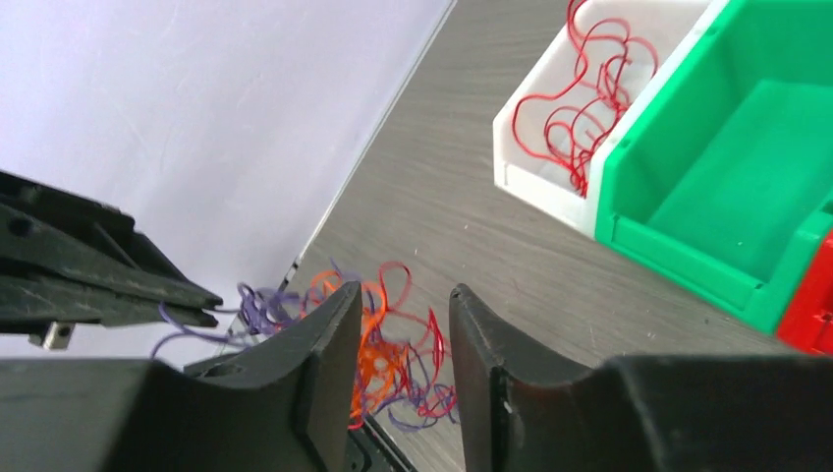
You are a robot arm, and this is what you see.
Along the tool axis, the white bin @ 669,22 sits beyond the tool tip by 24.6cm.
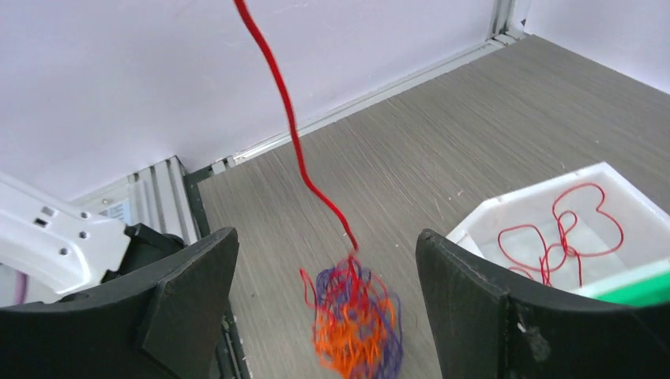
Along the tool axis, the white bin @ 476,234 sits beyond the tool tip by 12.3cm.
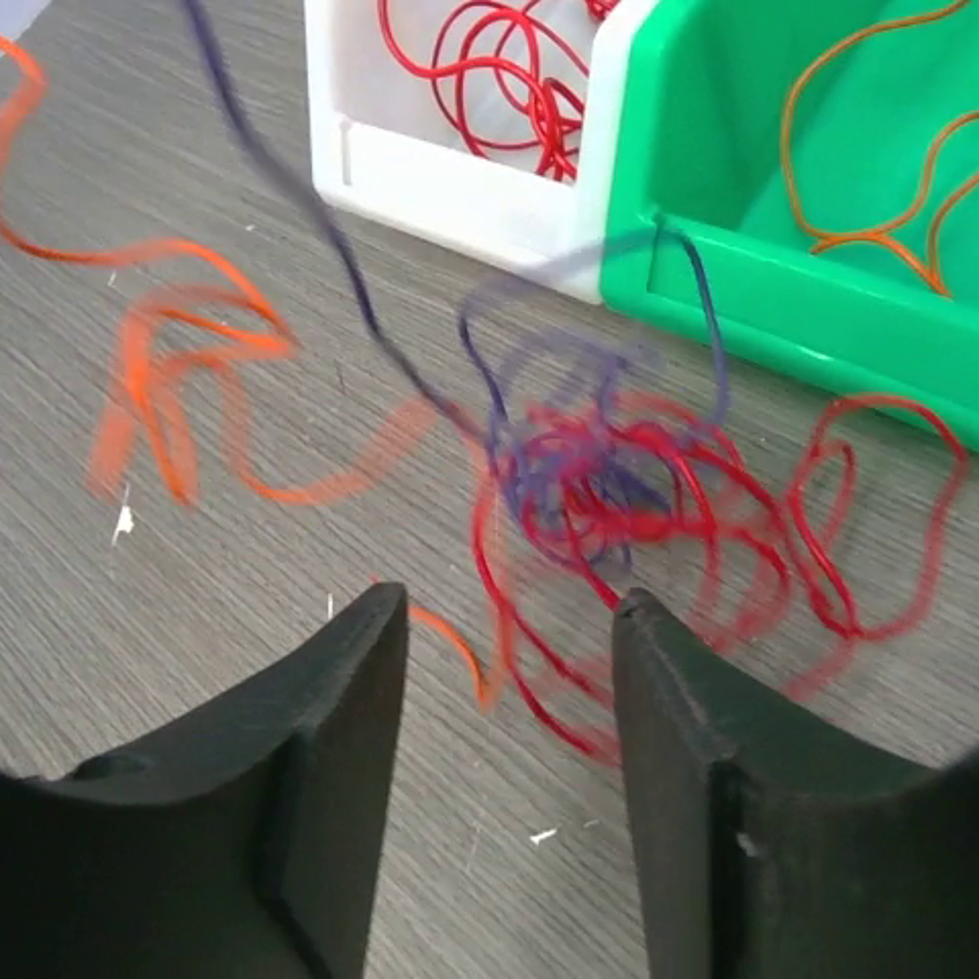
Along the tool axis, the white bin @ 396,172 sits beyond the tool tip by 17.5cm.
